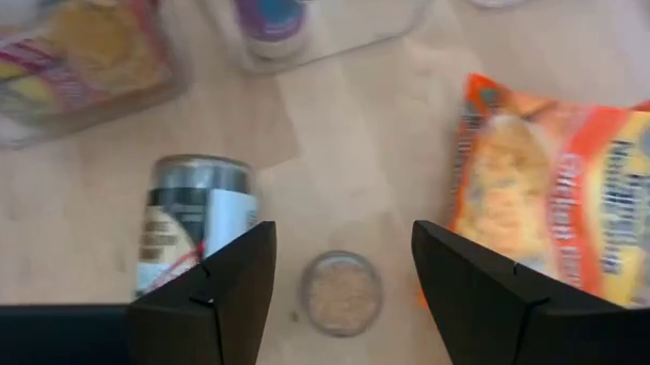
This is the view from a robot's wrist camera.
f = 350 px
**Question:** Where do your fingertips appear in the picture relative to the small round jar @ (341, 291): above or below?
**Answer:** Above

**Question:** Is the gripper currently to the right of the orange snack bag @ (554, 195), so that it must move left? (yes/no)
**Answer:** No

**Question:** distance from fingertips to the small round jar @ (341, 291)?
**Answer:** 10.6 centimeters

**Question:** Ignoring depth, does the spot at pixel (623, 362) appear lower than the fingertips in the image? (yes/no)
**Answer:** Yes

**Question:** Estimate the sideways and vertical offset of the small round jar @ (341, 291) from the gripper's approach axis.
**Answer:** Right 0.7 centimeters, down 7.9 centimeters

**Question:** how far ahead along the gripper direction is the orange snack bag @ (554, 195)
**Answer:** 6.3 centimeters

